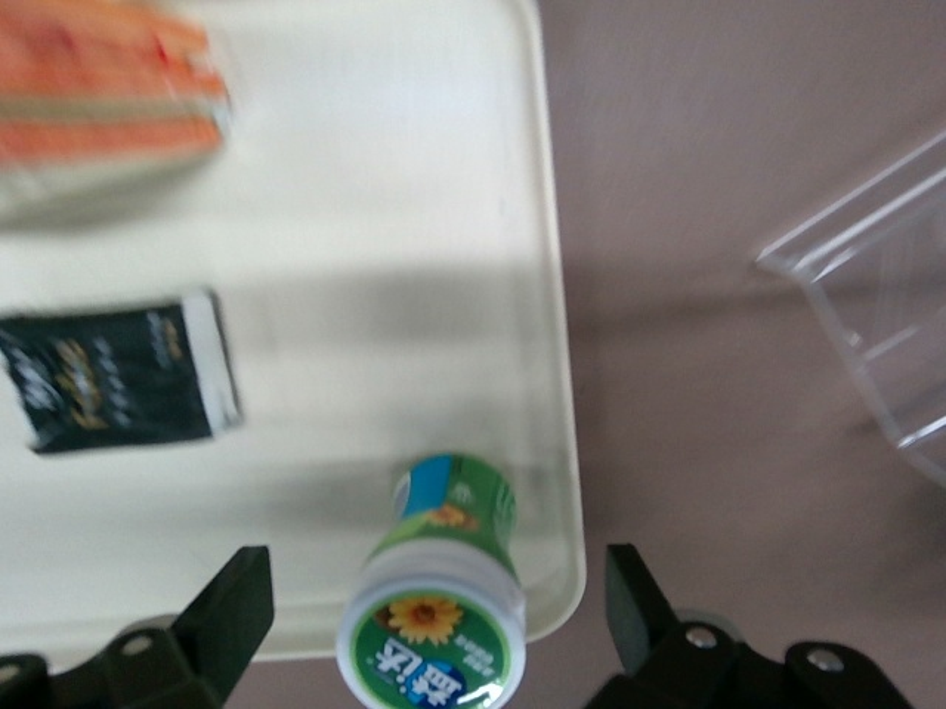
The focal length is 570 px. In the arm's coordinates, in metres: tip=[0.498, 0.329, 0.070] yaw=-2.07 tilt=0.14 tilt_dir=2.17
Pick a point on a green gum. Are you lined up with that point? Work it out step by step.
Green gum: pixel (438, 587)
Spot straight below the gripper: (445, 541)
Offset right in the image ≈ -0.002 m
Offset up in the image ≈ -0.008 m
Image right, in the arm's axes = (cos(yaw), sin(yaw)) = (cos(-2.07), sin(-2.07)) = (-0.479, -0.878)
Image up, in the arm's axes = (-sin(yaw), cos(yaw)) = (0.878, -0.479)
Move = offset right × image right + offset up × image up = -0.002 × (-0.479, -0.878) + (-0.008) × (0.878, -0.479) = (-0.006, 0.006) m
Target = tip + move = (0.498, 0.329) + (-0.006, 0.006) = (0.492, 0.335) m
Length of the move = √((-0.006)² + 0.006²) = 0.008 m
Lined up (within 0.02 m)? 0.008 < 0.02, so yes
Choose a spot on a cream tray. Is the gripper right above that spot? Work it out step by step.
Cream tray: pixel (371, 179)
Spot straight below the gripper: (445, 541)
Offset right in the image ≈ -0.032 m
Offset up in the image ≈ 0.101 m
Image right, in the arm's axes = (cos(yaw), sin(yaw)) = (cos(-2.07), sin(-2.07)) = (-0.479, -0.878)
Image up, in the arm's axes = (-sin(yaw), cos(yaw)) = (0.878, -0.479)
Move = offset right × image right + offset up × image up = -0.032 × (-0.479, -0.878) + 0.101 × (0.878, -0.479) = (0.104, -0.020) m
Target = tip + move = (0.498, 0.329) + (0.104, -0.020) = (0.602, 0.309) m
Length of the move = √(0.104² + (-0.020)²) = 0.106 m
Lined up (within 0.02 m)? 0.106 ≥ 0.02, so no
